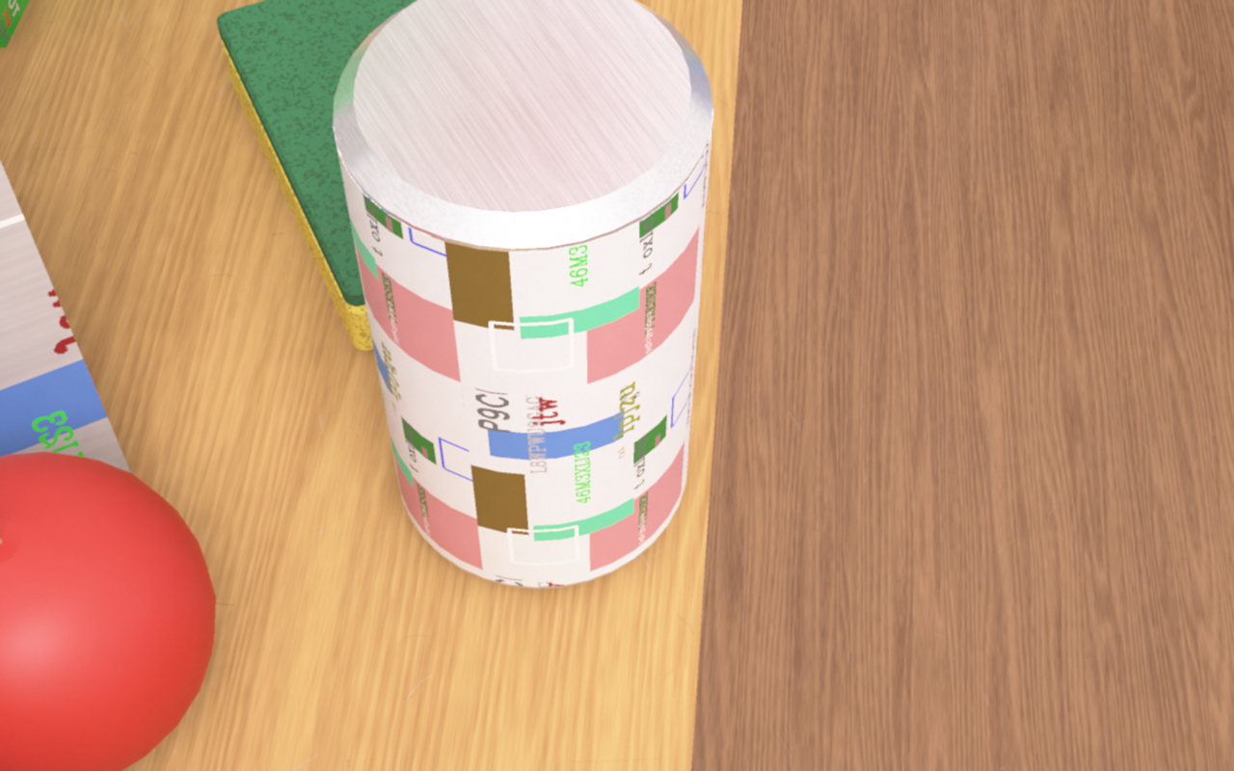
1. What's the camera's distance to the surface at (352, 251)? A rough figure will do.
40 centimetres
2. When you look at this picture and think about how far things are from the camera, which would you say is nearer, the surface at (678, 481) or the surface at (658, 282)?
the surface at (658, 282)
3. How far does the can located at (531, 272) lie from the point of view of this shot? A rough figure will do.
28 centimetres
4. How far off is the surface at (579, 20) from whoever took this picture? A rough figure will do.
30 centimetres
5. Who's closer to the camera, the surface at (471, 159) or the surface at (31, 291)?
the surface at (471, 159)
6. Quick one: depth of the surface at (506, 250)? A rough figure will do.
28 centimetres
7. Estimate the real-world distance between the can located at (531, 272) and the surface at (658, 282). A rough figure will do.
3 centimetres
